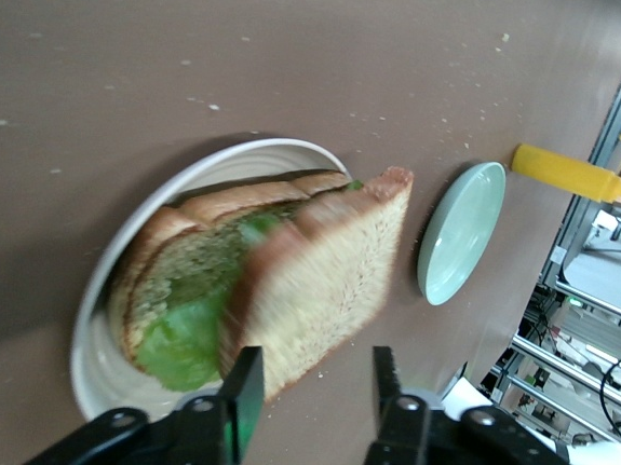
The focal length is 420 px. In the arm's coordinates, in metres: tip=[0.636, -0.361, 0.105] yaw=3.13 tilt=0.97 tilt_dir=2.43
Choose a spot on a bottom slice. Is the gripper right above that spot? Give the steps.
Bottom slice: pixel (173, 255)
Going straight down, the gripper lands at: (208, 279)
Gap right in the picture ≈ -0.009 m
Gap up in the picture ≈ 0.020 m
Picture right, in the arm's axes = (cos(yaw), sin(yaw)) = (cos(3.13), sin(3.13)) = (-1.000, 0.012)
Picture up, in the arm's axes = (-sin(yaw), cos(yaw)) = (-0.012, -1.000)
Move = gap right × picture right + gap up × picture up = -0.009 × (-1.000, 0.012) + 0.020 × (-0.012, -1.000) = (0.009, -0.020) m
Goal = tip + move = (0.636, -0.361) + (0.009, -0.020) = (0.645, -0.381) m
Length of the move = √(0.009² + (-0.020)²) = 0.022 m
Lined up (within 0.02 m)? 0.022 ≥ 0.02, so no
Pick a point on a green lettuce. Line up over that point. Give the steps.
Green lettuce: pixel (179, 336)
Going straight down, the gripper lands at: (208, 279)
Gap right in the picture ≈ -0.022 m
Gap up in the picture ≈ -0.022 m
Picture right, in the arm's axes = (cos(yaw), sin(yaw)) = (cos(3.13), sin(3.13)) = (-1.000, 0.012)
Picture up, in the arm's axes = (-sin(yaw), cos(yaw)) = (-0.012, -1.000)
Move = gap right × picture right + gap up × picture up = -0.022 × (-1.000, 0.012) + (-0.022) × (-0.012, -1.000) = (0.022, 0.022) m
Goal = tip + move = (0.636, -0.361) + (0.022, 0.022) = (0.658, -0.339) m
Length of the move = √(0.022² + 0.022²) = 0.031 m
Lined up before the move (within 0.02 m)? 0.031 ≥ 0.02, so no
